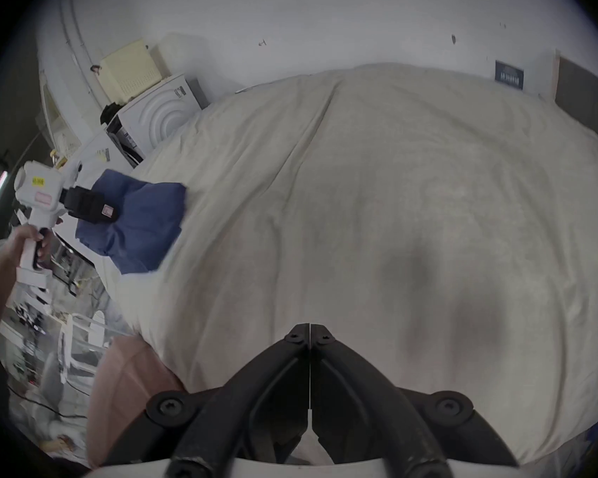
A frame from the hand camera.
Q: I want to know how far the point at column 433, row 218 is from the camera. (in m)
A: Approximately 0.169 m.
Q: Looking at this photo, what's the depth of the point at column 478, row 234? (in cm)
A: Approximately 14.3 cm.
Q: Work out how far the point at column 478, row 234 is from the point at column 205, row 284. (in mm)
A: Approximately 295 mm.
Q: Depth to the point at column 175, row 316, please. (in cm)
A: Approximately 20.2 cm.
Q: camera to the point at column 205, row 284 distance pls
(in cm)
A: Approximately 21.0 cm.
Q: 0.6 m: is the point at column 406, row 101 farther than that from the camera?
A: No.
